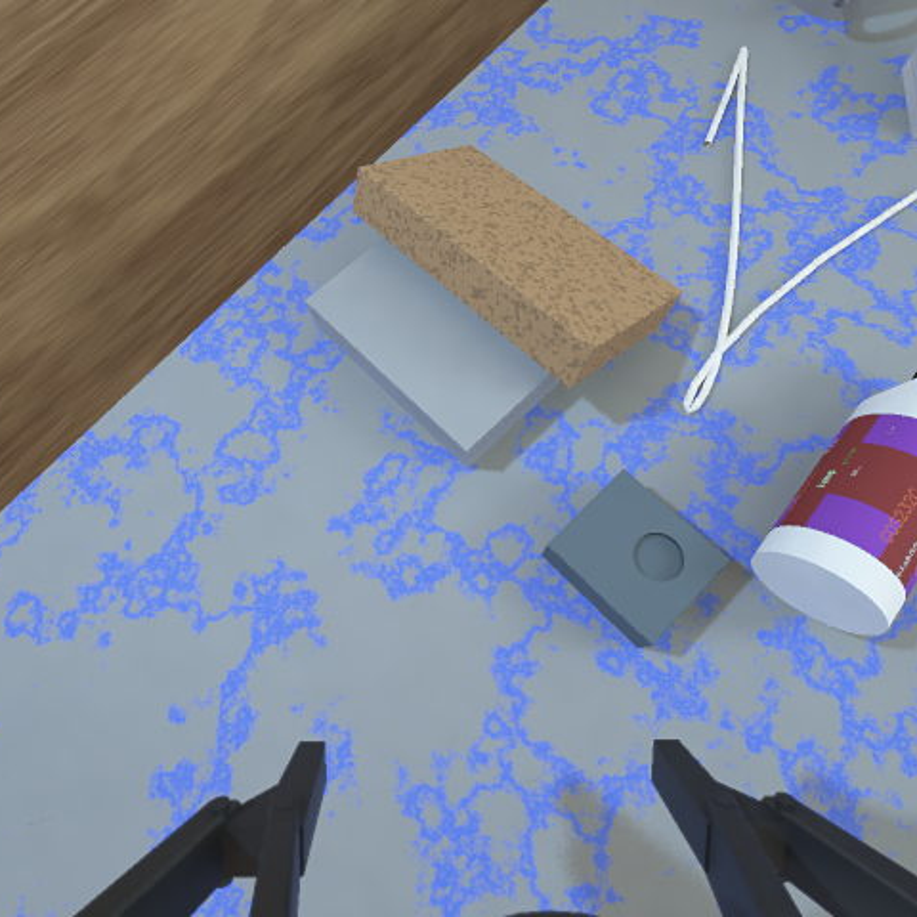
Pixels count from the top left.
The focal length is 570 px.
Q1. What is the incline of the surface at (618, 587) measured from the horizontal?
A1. Around 0 deg.

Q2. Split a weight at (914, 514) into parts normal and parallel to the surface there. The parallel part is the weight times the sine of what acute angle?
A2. Around 12 deg.

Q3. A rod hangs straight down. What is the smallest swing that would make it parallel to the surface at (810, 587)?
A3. Around 0 deg.

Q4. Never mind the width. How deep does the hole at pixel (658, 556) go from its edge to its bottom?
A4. Around 0.004 m.

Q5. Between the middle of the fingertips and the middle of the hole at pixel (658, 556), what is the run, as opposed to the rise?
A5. Around 0.110 m.

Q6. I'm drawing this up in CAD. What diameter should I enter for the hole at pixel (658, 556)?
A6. Around 0.023 m.

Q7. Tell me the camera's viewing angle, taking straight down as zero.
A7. Around 21 deg.

